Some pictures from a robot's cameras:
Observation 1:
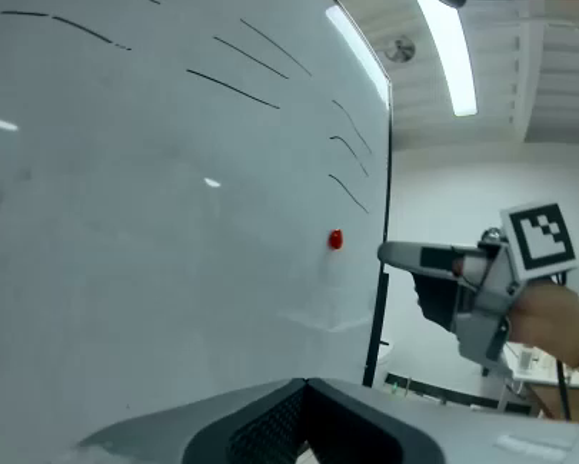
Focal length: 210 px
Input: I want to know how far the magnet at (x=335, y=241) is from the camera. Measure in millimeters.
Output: 271 millimetres
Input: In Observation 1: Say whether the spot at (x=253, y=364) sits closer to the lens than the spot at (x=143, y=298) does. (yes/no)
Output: No
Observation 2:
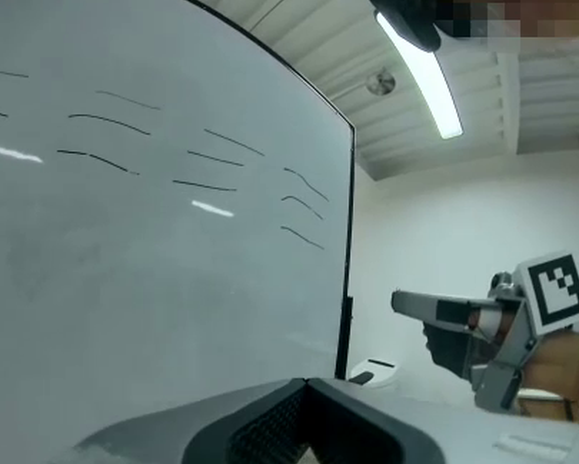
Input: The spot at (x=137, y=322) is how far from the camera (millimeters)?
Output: 186 millimetres
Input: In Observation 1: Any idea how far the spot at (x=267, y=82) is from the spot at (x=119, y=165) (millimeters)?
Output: 157 millimetres
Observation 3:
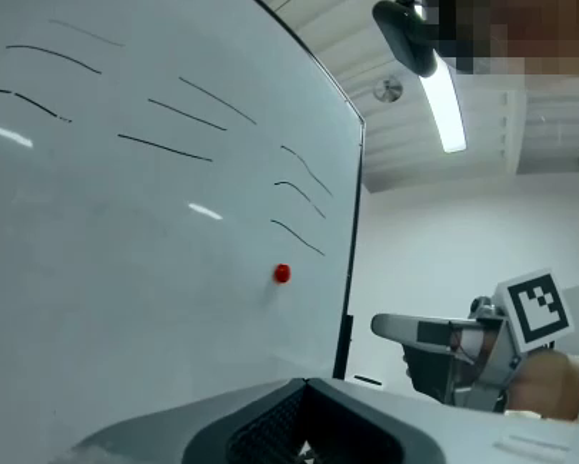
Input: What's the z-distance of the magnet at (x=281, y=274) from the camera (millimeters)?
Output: 303 millimetres
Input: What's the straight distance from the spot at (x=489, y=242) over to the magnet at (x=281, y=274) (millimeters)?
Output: 2109 millimetres
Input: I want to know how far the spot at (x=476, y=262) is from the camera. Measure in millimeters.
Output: 1503 millimetres
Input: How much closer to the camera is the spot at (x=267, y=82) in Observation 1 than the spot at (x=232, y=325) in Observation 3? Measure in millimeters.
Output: 44 millimetres
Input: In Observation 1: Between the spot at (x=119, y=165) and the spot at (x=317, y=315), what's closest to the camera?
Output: The spot at (x=119, y=165)
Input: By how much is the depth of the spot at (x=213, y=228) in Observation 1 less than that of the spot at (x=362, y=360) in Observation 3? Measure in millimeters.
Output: 1693 millimetres
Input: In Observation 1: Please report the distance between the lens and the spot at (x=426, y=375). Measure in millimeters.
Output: 1597 millimetres
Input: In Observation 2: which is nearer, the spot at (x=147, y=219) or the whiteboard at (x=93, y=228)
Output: The whiteboard at (x=93, y=228)
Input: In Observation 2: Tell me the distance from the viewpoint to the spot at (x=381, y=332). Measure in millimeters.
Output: 1919 millimetres
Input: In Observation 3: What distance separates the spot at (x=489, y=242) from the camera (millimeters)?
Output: 1477 millimetres
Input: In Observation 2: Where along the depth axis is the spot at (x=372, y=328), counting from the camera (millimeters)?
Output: 1985 millimetres
